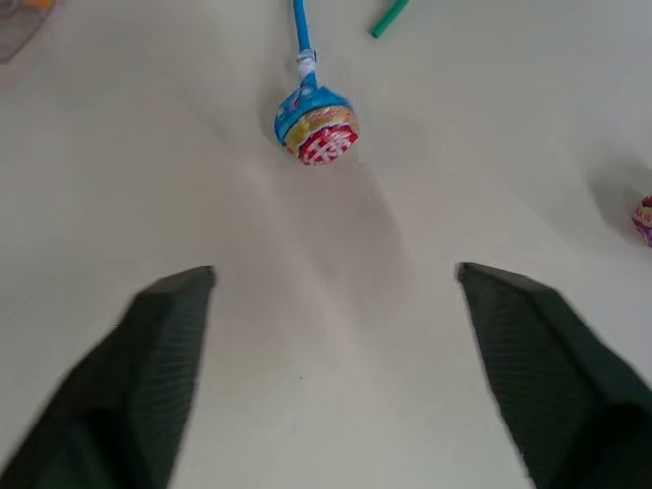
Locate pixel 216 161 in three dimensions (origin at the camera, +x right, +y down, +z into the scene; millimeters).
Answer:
(-40, -32, 153)

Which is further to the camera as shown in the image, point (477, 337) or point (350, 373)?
point (350, 373)

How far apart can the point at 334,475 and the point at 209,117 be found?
13.6cm

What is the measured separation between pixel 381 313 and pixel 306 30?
11.2cm

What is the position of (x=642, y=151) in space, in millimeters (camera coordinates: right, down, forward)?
(131, -38, 161)

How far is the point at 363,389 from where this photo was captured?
0.452 feet

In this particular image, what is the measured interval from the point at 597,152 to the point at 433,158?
0.227 ft

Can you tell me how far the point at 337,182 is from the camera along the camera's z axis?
0.153m

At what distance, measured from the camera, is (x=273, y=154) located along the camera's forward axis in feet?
0.505

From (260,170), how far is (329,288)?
52mm

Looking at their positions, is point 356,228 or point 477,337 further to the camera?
point 356,228

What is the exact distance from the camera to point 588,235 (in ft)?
0.504

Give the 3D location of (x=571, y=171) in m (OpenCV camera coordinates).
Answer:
(0.100, -0.029, 0.159)

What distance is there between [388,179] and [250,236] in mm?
57

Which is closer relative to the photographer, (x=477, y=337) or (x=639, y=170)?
(x=477, y=337)

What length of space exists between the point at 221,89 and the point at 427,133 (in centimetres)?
8.2

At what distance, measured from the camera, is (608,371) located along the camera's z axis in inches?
2.41

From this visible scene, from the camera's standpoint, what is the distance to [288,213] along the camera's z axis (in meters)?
0.151

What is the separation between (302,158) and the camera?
15.1 cm

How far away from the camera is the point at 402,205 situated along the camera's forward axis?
15.2cm

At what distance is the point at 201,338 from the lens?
0.089 m
